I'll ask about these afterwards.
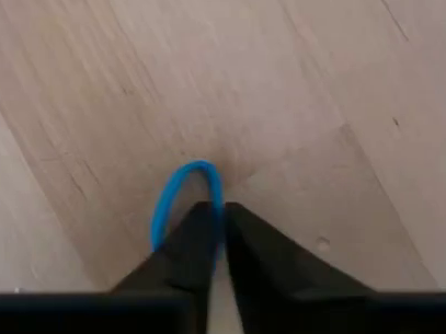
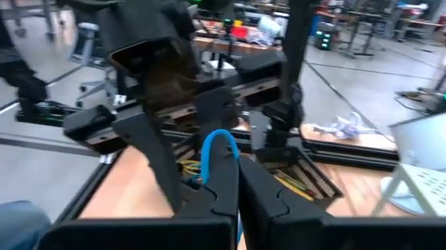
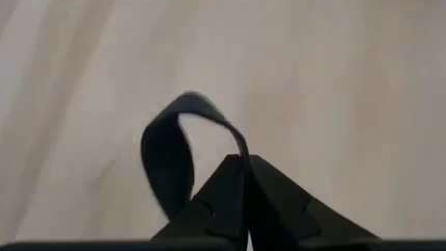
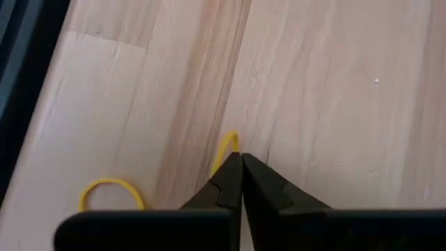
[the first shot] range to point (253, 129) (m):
0.108
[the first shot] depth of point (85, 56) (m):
0.103
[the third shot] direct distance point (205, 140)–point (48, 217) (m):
0.093
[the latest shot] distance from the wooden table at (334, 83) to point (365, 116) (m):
0.022
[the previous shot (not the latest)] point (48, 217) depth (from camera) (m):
0.169
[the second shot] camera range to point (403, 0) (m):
4.799
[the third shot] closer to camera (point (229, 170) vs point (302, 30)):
point (229, 170)
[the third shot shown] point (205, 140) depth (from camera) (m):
0.207
